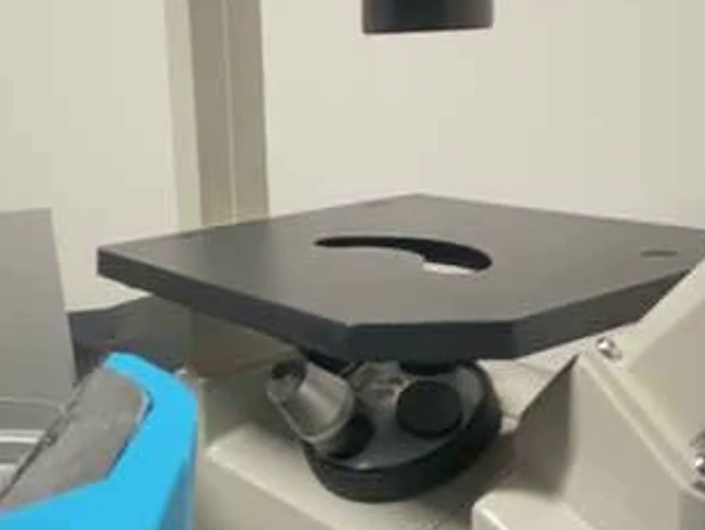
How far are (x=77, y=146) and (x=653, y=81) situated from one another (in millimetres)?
562

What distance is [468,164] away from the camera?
26.45 inches

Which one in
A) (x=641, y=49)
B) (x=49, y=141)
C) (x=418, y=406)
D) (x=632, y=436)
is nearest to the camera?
(x=632, y=436)

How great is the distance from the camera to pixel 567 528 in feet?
0.907

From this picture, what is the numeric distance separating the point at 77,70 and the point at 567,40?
0.489 m

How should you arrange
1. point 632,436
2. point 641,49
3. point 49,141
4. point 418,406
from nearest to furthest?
point 632,436 → point 418,406 → point 641,49 → point 49,141

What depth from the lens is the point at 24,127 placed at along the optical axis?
0.908 metres

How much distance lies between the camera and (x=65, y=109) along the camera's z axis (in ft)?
2.977

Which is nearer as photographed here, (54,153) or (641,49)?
(641,49)

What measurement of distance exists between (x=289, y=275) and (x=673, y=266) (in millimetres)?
112

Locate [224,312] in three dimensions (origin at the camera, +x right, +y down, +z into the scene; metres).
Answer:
(-0.039, 0.014, 0.300)

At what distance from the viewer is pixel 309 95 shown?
80.2cm

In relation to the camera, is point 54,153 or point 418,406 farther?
point 54,153

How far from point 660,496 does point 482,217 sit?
14.0 cm

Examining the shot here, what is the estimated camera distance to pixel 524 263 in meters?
0.313

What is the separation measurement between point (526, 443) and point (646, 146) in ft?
0.966

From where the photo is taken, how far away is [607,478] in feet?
0.886

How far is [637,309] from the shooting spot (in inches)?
11.20

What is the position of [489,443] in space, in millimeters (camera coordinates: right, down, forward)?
(46, 60, 340)

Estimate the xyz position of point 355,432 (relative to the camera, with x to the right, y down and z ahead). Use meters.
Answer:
(0.001, 0.056, 0.333)

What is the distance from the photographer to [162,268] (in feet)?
1.067

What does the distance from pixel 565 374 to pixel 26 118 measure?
740 millimetres
